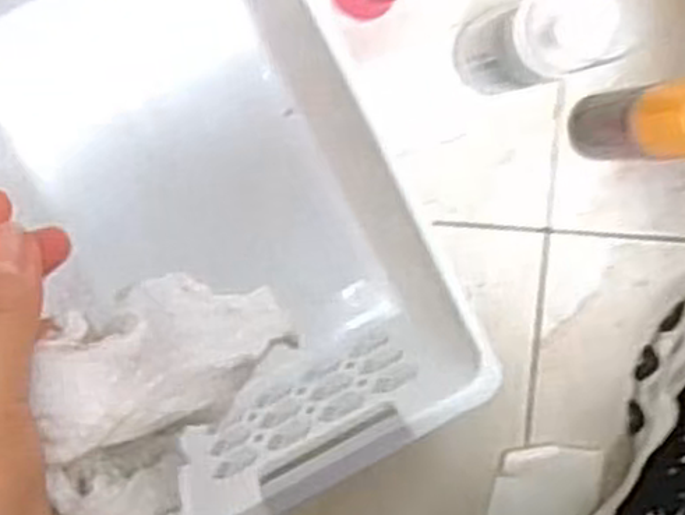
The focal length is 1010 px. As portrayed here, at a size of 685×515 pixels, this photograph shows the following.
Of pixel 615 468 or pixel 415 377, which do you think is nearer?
pixel 415 377

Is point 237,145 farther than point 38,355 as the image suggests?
Yes

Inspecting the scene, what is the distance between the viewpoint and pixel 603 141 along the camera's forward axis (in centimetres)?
63.6

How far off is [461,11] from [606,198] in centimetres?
14.6

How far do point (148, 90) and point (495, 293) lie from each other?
0.247 metres

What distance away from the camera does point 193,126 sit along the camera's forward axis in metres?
0.600

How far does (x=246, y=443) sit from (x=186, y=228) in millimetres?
138

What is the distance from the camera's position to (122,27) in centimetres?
57.6

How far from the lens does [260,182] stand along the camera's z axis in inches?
23.97

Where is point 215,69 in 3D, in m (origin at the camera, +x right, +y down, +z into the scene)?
(-0.075, -0.112, 0.594)

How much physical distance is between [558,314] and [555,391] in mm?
48

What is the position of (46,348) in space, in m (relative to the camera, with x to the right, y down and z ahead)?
(-0.085, 0.026, 0.282)

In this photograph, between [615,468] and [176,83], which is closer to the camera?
[176,83]

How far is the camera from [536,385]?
2.124 ft

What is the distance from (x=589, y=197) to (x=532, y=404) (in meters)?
0.133

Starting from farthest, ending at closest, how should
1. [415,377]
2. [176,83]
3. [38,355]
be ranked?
1. [176,83]
2. [415,377]
3. [38,355]

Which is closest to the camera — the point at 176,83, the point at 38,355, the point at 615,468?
the point at 38,355

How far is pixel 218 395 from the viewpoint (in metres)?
0.297

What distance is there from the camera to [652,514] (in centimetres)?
56.5

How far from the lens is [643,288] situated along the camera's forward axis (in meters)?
0.653

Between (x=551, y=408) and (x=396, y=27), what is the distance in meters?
0.256

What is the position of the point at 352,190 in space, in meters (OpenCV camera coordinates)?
(0.005, -0.040, 0.605)

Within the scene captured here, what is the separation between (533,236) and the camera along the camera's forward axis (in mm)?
637
